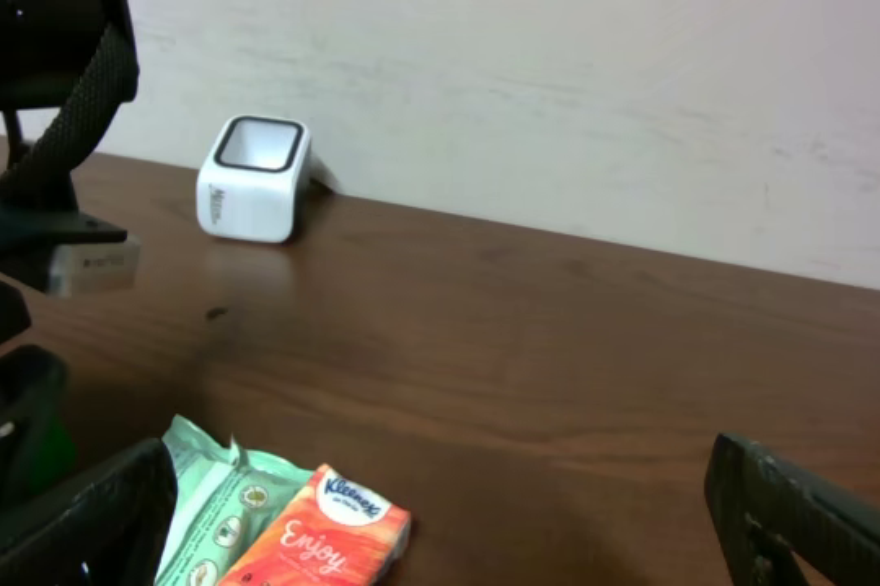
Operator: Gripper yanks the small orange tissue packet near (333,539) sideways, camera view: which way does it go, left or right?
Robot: right
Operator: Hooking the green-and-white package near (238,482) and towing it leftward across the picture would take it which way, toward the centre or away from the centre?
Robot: away from the centre
